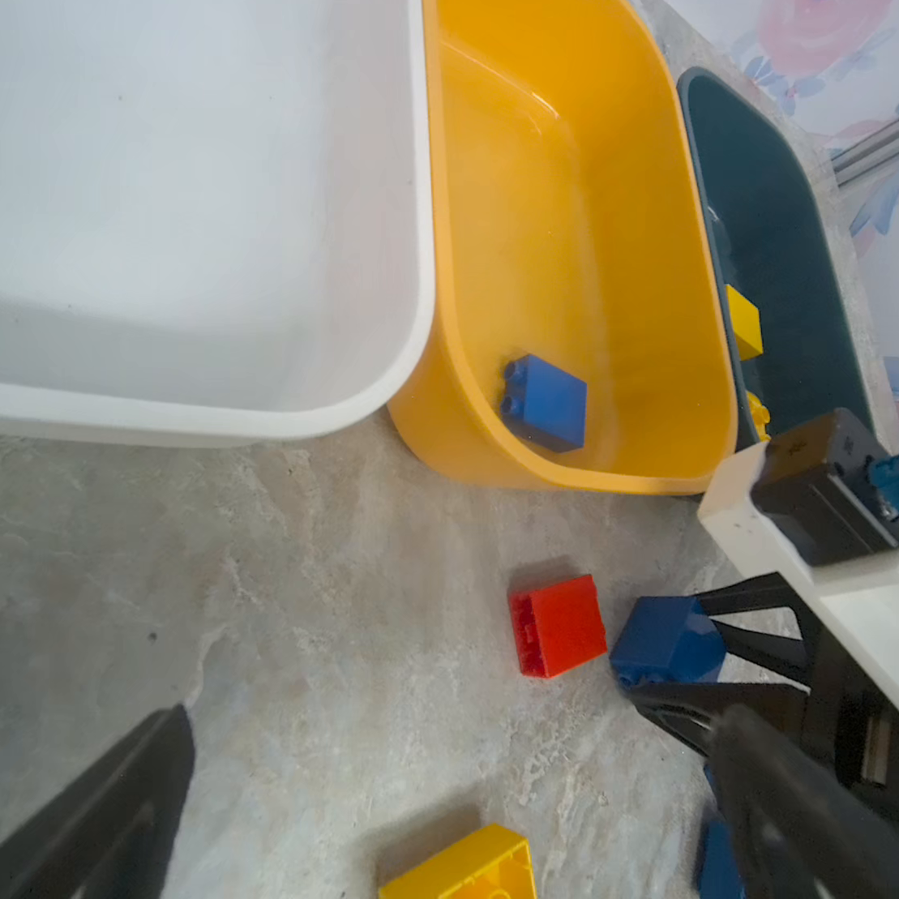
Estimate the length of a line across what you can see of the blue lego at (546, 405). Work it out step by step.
Actual span ≈ 4.3 cm
Edges: (505, 385), (585, 425)
Span in pixels = sqrt((585 - 505)^2 + (425 - 385)^2) = 89 px
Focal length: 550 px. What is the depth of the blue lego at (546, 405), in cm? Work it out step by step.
Depth = focal length * actual span / span in pixels = 550 * 4.3 / 89 = 26.6 cm
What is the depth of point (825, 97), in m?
0.63
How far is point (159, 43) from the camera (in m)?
0.20
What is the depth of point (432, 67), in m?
0.18
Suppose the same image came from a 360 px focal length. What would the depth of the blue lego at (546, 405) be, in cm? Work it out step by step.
Depth = focal length * actual span / span in pixels = 360 * 4.3 / 89 = 17.4 cm
